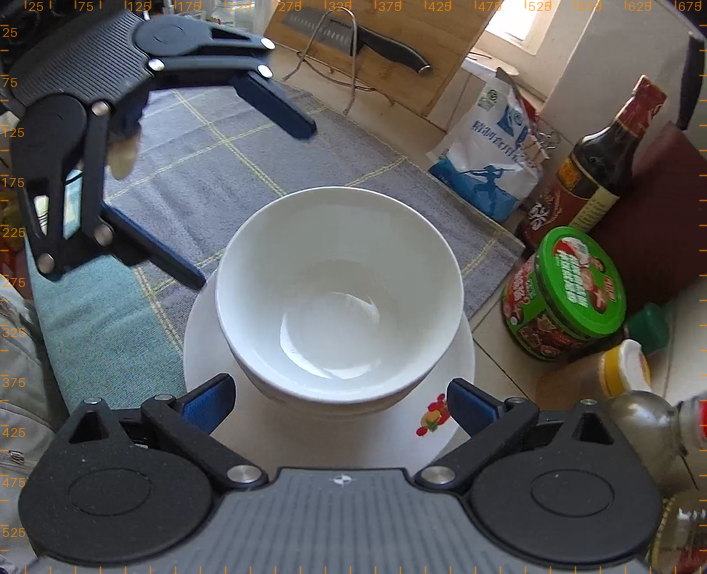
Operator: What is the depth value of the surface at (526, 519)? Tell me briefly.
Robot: Approximately 4 cm.
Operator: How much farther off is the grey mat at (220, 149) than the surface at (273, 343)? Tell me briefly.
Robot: By about 19 cm.
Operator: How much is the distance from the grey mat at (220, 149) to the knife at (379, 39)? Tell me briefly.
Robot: It comes to 24 cm.
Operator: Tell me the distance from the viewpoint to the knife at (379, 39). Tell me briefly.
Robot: Close to 31 cm.
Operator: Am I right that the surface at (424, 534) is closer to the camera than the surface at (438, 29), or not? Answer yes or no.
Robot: yes
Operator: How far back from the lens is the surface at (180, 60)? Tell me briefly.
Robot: 12 cm.
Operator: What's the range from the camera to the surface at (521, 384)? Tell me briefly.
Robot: 25 cm, roughly.
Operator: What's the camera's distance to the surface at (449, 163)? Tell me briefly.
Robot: Roughly 34 cm.
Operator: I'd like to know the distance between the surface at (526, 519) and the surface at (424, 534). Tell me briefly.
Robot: Roughly 2 cm.
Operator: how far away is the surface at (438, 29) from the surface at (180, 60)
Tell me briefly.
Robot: Looks like 33 cm.
